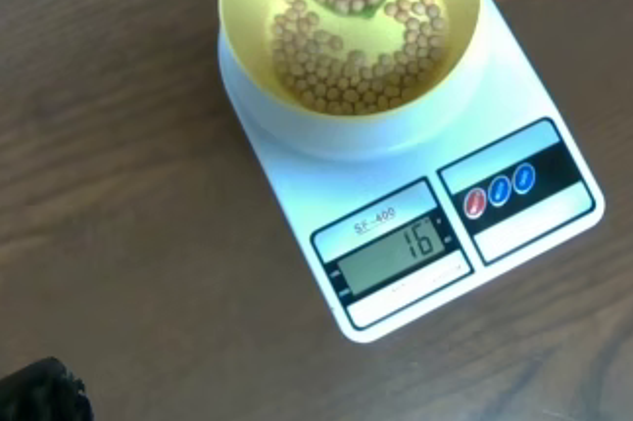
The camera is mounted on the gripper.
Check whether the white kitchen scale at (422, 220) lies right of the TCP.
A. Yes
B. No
A
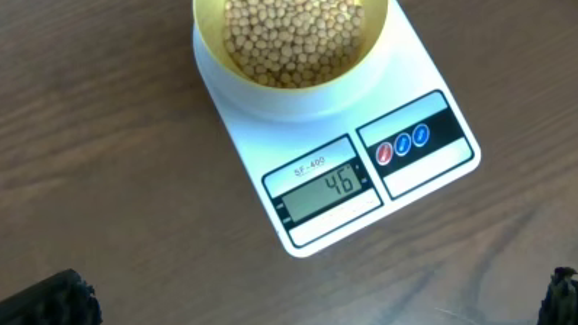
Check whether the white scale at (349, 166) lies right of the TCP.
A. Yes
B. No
A
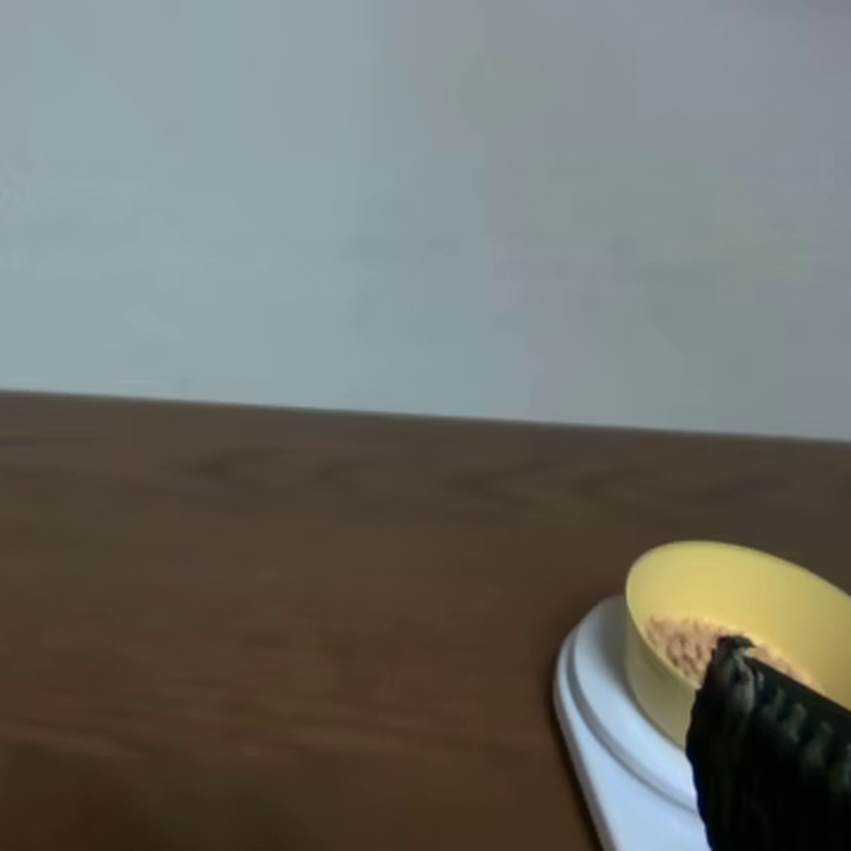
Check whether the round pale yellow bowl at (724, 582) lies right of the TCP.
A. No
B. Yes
B
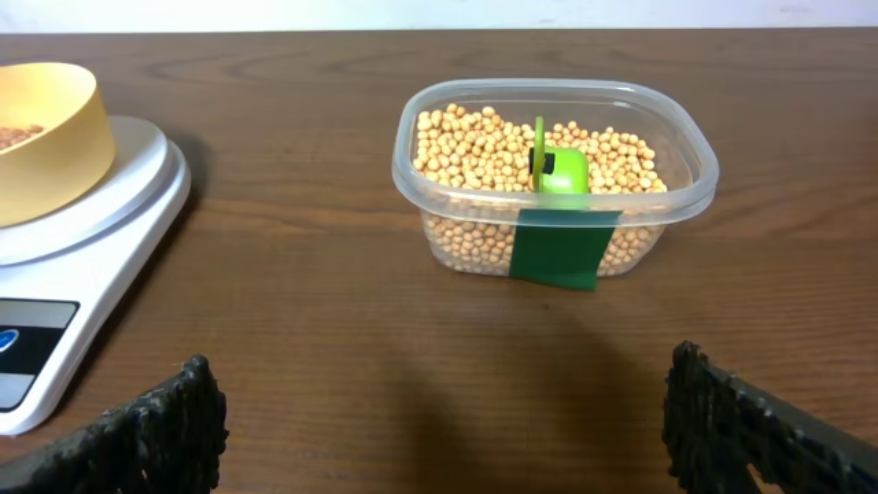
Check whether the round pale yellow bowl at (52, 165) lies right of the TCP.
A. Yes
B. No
B
